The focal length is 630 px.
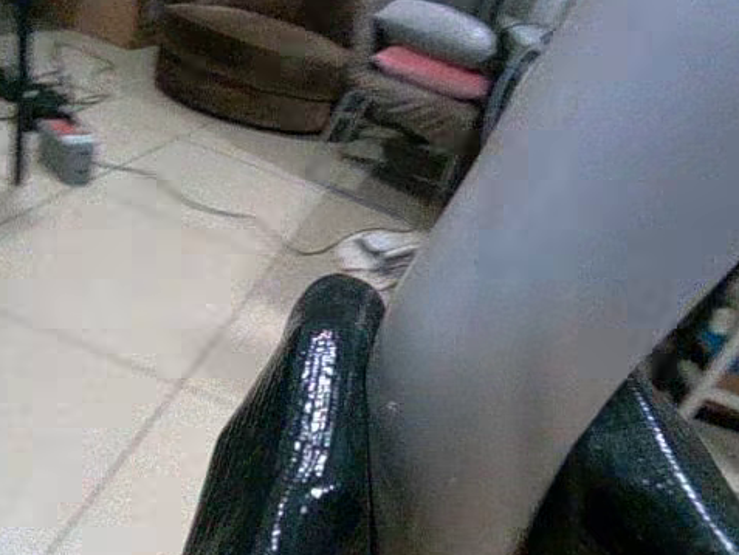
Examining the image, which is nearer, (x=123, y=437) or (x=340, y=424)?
(x=340, y=424)

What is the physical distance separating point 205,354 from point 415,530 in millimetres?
1095

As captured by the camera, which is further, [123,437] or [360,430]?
[123,437]

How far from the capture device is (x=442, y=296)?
6.0cm

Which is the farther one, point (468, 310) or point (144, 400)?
point (144, 400)

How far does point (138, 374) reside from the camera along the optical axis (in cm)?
102.8

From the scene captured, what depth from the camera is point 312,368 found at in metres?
0.06

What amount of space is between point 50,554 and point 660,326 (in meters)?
0.88

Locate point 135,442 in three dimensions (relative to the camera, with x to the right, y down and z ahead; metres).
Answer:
(-0.339, 0.238, 0.921)

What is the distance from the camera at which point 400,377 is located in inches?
2.49

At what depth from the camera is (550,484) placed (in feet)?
0.20

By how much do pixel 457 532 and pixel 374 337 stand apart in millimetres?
22

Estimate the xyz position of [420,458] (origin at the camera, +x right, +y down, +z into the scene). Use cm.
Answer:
(0.5, 1.8, 6.4)

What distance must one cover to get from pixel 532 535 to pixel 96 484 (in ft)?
2.99

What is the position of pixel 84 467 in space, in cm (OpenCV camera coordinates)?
(-38.8, 25.8, 86.8)

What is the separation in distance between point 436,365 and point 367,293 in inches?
0.78

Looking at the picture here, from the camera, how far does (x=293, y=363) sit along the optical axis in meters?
0.06

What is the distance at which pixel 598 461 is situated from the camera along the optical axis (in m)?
0.06

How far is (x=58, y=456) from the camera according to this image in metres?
0.87

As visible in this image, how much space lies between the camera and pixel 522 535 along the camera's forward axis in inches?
2.53
